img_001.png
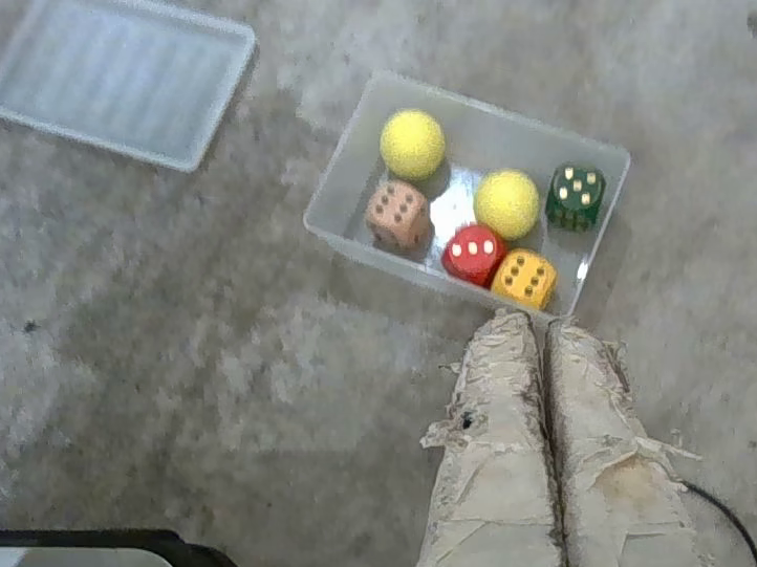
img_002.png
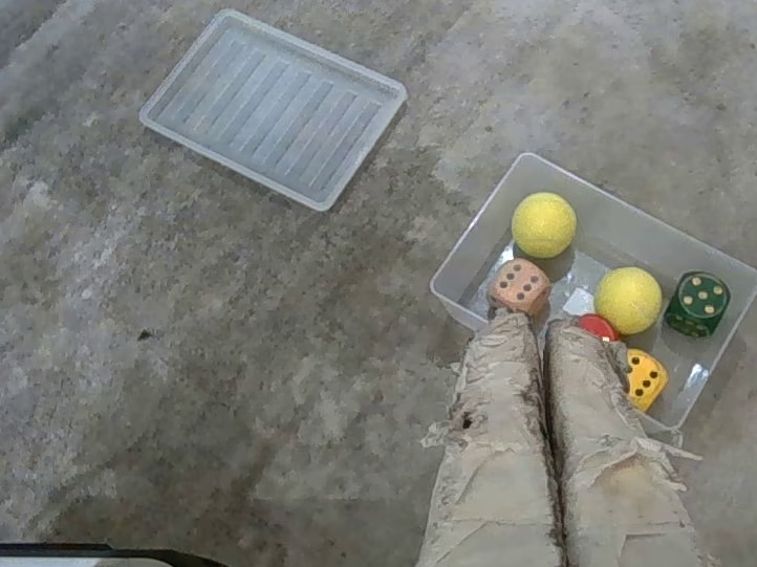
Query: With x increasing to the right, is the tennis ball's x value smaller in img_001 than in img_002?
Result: yes
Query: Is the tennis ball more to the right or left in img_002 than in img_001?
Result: right
